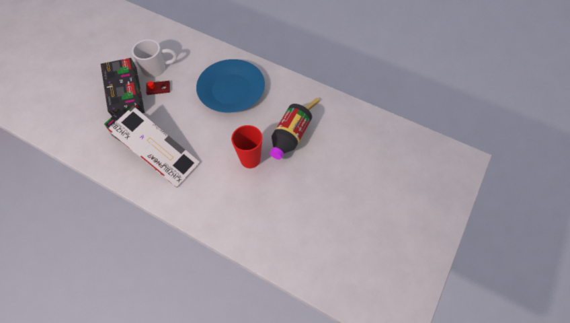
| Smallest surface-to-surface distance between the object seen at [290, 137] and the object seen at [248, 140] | 21 mm |
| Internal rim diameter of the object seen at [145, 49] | 64 mm |
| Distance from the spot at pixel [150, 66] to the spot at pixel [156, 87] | 55 mm |
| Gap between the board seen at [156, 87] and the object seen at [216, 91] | 75 mm |
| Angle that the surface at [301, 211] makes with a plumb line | 90 deg |
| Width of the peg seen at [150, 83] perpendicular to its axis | 17 mm |
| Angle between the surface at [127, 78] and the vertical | 78 deg |
